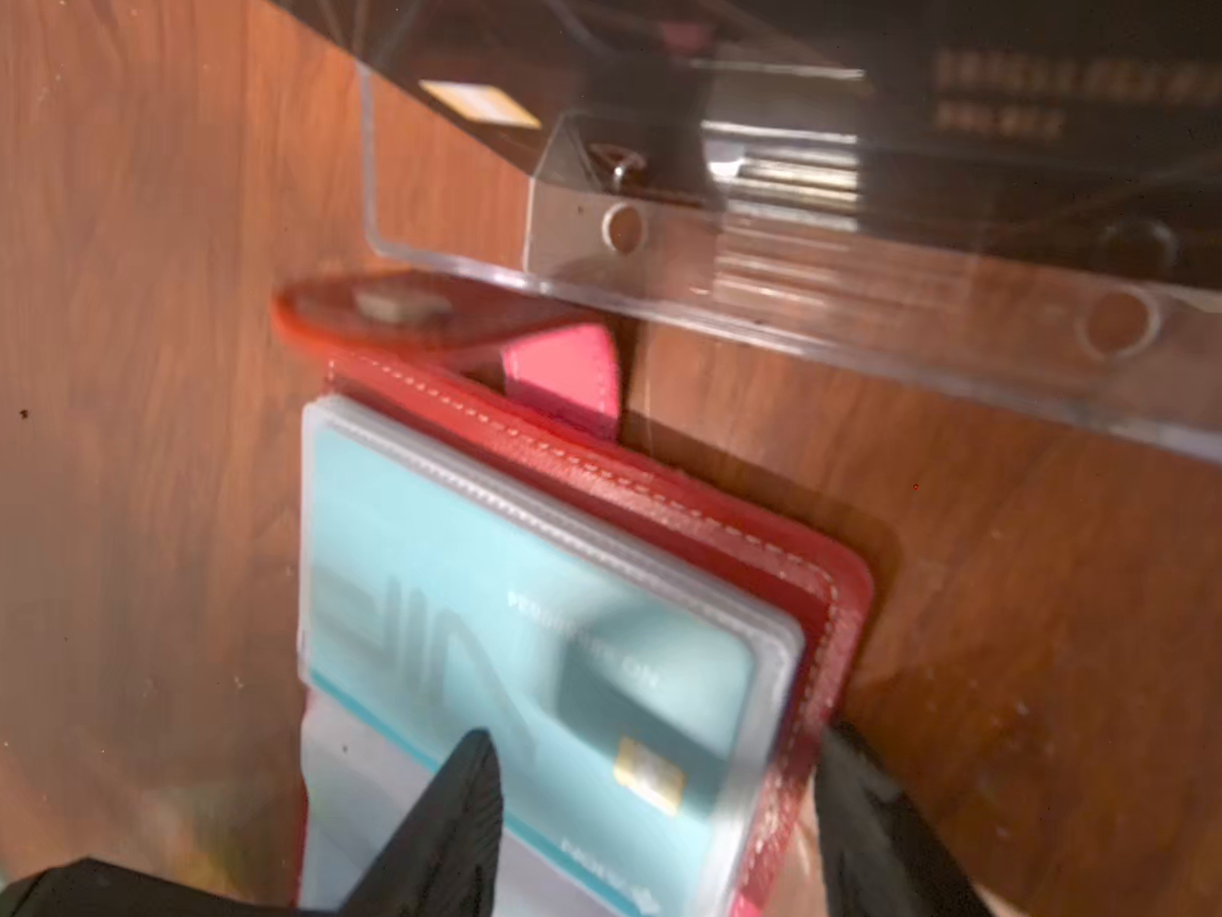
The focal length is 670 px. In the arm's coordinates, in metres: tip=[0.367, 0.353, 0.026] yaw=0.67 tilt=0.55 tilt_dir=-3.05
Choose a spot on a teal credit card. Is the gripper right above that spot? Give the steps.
Teal credit card: pixel (489, 612)
Where the gripper would land: (670, 741)
Gap right in the image ≈ -0.033 m
Gap up in the image ≈ 0.011 m
Image right, in the arm's axes = (cos(yaw), sin(yaw)) = (cos(0.67), sin(0.67)) = (0.784, 0.621)
Image up, in the arm's axes = (-sin(yaw), cos(yaw)) = (-0.621, 0.784)
Move = gap right · image right + gap up · image up = -0.033 · (0.784, 0.621) + 0.011 · (-0.621, 0.784) = (-0.033, -0.012) m
Target = tip + move = (0.367, 0.353) + (-0.033, -0.012) = (0.334, 0.341) m
Length of the move = √((-0.033)² + (-0.012)²) = 0.035 m
Lined up (within 0.02 m)? 0.035 ≥ 0.02, so no
